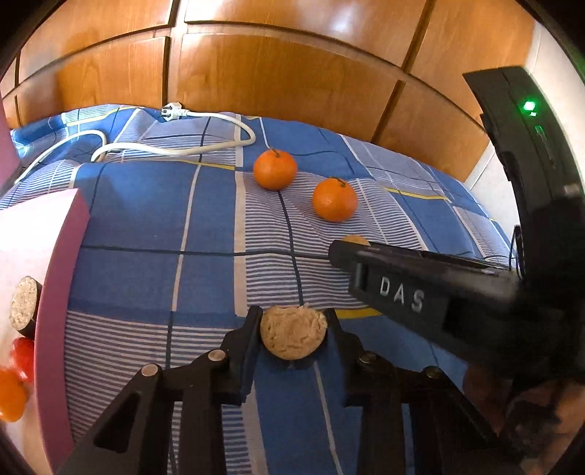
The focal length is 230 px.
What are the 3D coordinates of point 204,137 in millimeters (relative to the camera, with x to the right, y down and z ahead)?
(-94, -128, 209)

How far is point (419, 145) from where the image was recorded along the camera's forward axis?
0.398 metres

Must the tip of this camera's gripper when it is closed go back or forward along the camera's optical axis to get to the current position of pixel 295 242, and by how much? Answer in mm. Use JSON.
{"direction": "forward", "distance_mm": 34}

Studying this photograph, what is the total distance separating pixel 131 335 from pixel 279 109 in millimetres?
364

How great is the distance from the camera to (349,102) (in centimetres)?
31.6

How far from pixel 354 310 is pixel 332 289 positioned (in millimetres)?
21

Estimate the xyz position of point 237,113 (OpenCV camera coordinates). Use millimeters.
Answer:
(-87, -229, 305)

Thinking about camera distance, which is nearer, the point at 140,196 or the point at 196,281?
the point at 196,281

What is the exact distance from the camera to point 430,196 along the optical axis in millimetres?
284

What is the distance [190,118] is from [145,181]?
169 mm

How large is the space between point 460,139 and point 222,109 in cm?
54.3

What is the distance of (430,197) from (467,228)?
0.082 metres

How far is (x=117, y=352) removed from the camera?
8.5 centimetres

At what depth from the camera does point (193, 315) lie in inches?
4.45

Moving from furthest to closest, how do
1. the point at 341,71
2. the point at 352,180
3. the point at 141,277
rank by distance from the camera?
1. the point at 341,71
2. the point at 352,180
3. the point at 141,277

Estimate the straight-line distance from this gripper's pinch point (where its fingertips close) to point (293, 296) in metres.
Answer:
0.011

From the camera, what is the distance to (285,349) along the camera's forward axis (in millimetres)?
96

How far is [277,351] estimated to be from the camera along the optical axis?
3.74 inches

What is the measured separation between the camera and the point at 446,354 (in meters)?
0.128

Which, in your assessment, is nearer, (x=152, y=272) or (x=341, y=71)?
(x=152, y=272)

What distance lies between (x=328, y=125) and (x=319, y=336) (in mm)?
371

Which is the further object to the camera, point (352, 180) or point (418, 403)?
point (352, 180)

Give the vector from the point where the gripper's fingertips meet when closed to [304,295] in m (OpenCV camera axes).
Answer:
(0.009, -0.009, 0.007)

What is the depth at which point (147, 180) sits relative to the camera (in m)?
0.157

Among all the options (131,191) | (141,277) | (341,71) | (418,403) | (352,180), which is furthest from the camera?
(341,71)

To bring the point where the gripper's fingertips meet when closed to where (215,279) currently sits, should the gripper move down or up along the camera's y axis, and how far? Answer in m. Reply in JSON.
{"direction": "up", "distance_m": 0.020}

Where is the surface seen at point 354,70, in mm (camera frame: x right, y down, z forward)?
(105, -305, 267)
